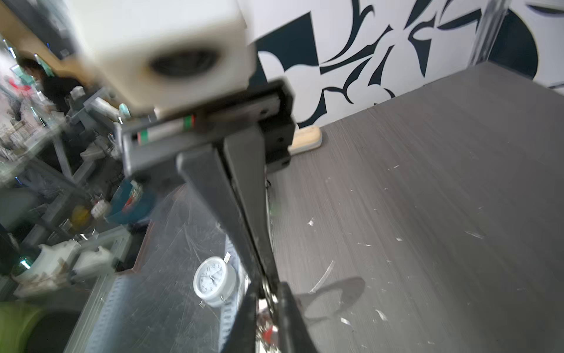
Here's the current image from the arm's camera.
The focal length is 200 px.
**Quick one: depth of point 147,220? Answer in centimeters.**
70.7 centimeters.

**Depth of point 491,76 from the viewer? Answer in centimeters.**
54.4 centimeters.

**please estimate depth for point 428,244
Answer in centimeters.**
36.4 centimeters.

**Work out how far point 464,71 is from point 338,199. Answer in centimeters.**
55.3 centimeters.

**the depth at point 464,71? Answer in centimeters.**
59.2 centimeters.

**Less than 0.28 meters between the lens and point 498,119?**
No.

